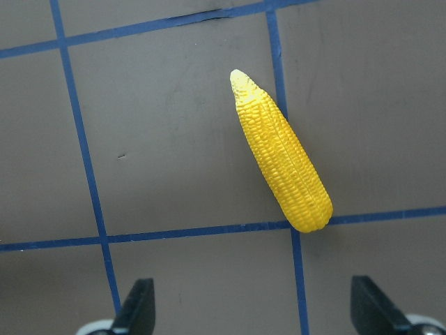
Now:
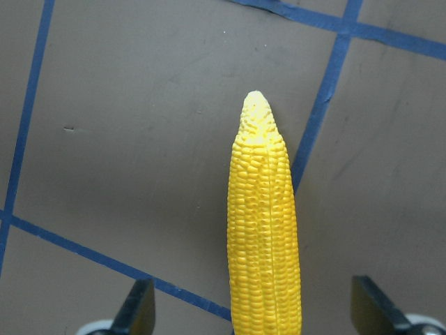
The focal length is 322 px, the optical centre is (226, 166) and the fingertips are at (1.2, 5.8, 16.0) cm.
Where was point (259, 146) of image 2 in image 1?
[253, 101]
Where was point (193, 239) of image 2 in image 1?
[238, 186]
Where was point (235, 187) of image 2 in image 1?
[250, 133]
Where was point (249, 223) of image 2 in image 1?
[269, 149]
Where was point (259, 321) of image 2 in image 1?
[303, 204]
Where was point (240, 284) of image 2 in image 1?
[281, 189]
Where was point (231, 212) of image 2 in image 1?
[255, 150]
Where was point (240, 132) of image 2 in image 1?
[237, 99]
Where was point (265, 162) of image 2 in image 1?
[261, 108]
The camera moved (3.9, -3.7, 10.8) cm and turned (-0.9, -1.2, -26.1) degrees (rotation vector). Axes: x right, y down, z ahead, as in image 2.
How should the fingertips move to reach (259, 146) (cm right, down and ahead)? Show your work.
In image 1: (253, 101)
Lens distortion: small
Corrected for the turn = (253, 101) rotated by (0.9, 1.2, 26.1) degrees = (287, 116)
Parallax in y = 116 − 146 = -30 px
Pixels from centre = 116 − 166 = -50 px
Depth = (focal length × move down − pixels from centre × move ahead) ÷ parallax = (322 × (-3.7) − (-50) × 10.8) ÷ (-30) = (-1191.4 − (-540)) ÷ (-30) = -651.4 ÷ (-30) = 21.7 cm
Right of the camera = (x − centre x) × depth ÷ focal length = (259 − 226) × 21.7 ÷ 322 = 2.2 cm
Down from the camera = (y − centre y) × depth ÷ focal length = (146 − 166) × 21.7 ÷ 322 = -1.3 cm
Offset = (right, down, depth) − fingertips = (2.2, -1.3, 21.7) − (1.2, 5.8, 16.0) = (1.0, -7.1, 5.7) cm
Would closing now pinch that exact spot? no
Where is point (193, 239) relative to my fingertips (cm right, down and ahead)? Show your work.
In image 1: (238, 186)
Lens distortion: small
Corrected for the turn = (238, 186) rotated by (0.9, 1.2, 26.1) degrees = (236, 186)
Parallax in y = 186 − 239 = -53 px
Pixels from centre = 186 − 166 = 20 px
Depth = (focal length × move down − pixels from centre × move ahead) ÷ parallax = (322 × (-3.7) − 20 × 10.8) ÷ (-53) = (-1191.4 − 216) ÷ (-53) = -1407.4 ÷ (-53) = 26.6 cm
Right of the camera = (x − centre x) × depth ÷ focal length = (193 − 226) × 26.6 ÷ 322 = -2.7 cm
Down from the camera = (y − centre y) × depth ÷ focal length = (239 − 166) × 26.6 ÷ 322 = 6.0 cm
Offset = (right, down, depth) − fingertips = (-2.7, 6.0, 26.6) − (1.2, 5.8, 16.0) = (-3.9, 0.2, 10.6) cm
Would closing now pinch that exact spot? no
